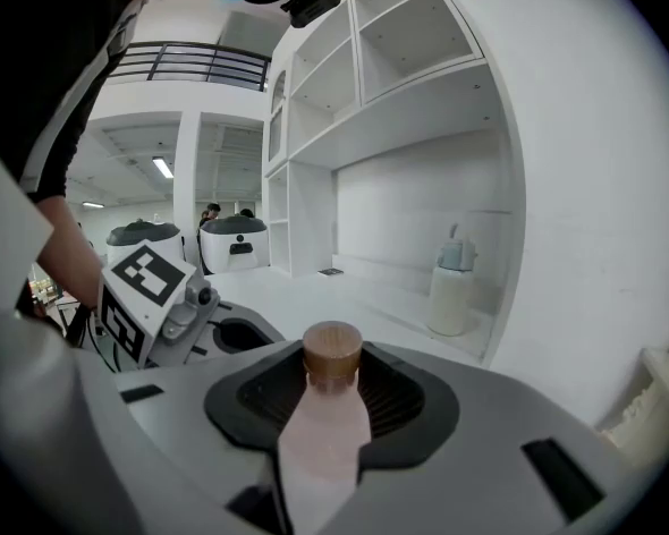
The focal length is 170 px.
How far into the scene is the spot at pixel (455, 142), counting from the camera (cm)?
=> 36.9 centimetres
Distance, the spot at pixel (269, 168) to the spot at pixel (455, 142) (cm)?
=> 82.1 centimetres
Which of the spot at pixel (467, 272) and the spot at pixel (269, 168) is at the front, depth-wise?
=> the spot at pixel (467, 272)
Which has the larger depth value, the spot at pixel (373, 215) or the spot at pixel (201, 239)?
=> the spot at pixel (201, 239)
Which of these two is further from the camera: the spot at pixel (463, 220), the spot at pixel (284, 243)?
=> the spot at pixel (284, 243)
